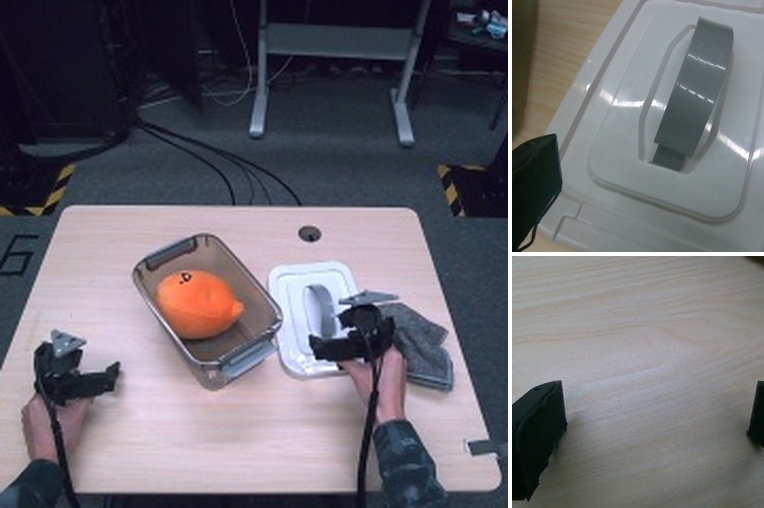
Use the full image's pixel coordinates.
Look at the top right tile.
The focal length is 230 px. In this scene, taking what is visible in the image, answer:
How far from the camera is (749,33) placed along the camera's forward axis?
195 mm

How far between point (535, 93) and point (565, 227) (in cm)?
11.0

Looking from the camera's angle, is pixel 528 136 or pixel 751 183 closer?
pixel 751 183

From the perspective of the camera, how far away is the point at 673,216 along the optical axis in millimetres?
132

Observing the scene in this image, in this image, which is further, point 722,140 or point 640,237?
point 722,140

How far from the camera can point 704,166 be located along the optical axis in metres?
0.14

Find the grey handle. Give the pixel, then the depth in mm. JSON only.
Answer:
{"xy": [696, 83], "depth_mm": 127}

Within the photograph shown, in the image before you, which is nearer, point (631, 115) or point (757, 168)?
point (757, 168)

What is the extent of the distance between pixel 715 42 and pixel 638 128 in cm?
7.6

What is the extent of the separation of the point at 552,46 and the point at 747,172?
19.3 centimetres

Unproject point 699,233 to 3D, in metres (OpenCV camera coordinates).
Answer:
(0.035, 0.061, 0.126)

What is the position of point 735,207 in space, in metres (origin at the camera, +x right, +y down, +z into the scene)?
(0.054, 0.046, 0.124)

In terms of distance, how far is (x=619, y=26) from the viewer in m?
0.21

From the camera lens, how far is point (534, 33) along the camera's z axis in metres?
0.22

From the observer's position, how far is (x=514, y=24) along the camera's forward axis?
0.750 feet

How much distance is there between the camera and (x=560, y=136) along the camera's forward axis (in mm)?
168

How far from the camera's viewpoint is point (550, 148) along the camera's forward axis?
0.08 metres

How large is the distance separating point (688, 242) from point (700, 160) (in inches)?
1.90
